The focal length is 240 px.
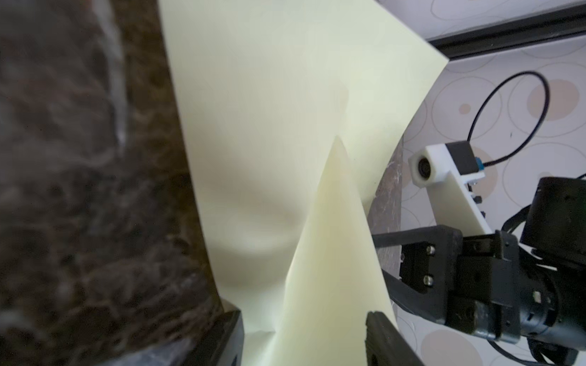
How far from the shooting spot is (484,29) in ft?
1.202

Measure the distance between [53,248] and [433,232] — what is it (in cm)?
20.5

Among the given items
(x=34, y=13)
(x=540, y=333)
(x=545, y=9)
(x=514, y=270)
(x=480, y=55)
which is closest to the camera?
(x=34, y=13)

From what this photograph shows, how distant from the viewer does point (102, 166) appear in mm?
62

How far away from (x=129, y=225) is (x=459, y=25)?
0.499 meters

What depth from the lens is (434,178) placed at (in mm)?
202

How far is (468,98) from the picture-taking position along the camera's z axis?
1.349ft

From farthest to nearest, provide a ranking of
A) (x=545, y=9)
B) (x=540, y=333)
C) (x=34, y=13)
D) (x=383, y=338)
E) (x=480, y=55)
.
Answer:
1. (x=480, y=55)
2. (x=545, y=9)
3. (x=540, y=333)
4. (x=383, y=338)
5. (x=34, y=13)

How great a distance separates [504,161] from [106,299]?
1.724 feet

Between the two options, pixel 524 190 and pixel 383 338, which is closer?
pixel 383 338

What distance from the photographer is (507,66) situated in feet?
1.245

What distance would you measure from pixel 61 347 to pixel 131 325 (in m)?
0.014

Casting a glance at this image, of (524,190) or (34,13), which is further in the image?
(524,190)

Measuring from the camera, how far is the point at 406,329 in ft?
1.604

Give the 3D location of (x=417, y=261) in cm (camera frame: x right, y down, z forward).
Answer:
(9.9, 5.9, 18.4)

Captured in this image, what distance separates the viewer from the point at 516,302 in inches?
5.59

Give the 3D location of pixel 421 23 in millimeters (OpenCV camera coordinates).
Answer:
(201, -234, 368)

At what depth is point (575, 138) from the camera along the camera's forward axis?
1.116 ft

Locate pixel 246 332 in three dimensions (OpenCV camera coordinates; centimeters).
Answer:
(-2.1, 6.2, 10.4)

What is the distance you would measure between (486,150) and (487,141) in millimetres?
16

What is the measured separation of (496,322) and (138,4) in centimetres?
22.2

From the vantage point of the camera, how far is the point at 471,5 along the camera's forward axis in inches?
12.84

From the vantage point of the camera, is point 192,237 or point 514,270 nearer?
point 192,237
